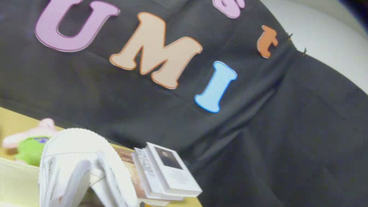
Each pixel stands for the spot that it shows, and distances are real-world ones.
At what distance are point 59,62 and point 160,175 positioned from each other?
0.644 m

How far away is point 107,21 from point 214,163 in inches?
45.07

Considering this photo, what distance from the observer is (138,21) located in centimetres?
69.2

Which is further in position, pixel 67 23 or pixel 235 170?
pixel 235 170

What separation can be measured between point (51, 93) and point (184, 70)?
62.4cm

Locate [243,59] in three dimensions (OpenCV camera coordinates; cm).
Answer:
(37.2, -31.8, 102.9)

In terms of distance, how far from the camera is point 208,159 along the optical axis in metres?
1.112

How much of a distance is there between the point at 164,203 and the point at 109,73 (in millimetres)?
627

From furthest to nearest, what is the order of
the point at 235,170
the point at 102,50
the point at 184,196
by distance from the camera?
the point at 235,170 → the point at 102,50 → the point at 184,196

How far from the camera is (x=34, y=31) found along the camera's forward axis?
480 mm

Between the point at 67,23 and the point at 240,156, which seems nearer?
the point at 67,23

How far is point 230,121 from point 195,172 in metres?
0.453

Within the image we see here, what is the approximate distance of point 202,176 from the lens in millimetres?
1170

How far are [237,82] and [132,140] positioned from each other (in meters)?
0.714

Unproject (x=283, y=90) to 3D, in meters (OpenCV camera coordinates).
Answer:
(0.747, -0.148, 1.179)

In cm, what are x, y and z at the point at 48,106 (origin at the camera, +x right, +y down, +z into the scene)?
(-57.6, -1.1, 61.7)

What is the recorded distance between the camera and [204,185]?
1.161 m

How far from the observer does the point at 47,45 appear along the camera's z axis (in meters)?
0.535

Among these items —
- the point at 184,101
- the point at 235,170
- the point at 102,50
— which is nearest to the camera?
the point at 102,50

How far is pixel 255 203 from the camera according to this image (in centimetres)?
87.1

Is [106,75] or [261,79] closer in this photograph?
[106,75]

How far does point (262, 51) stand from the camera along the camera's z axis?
108.0 cm

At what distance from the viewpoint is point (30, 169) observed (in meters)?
0.185
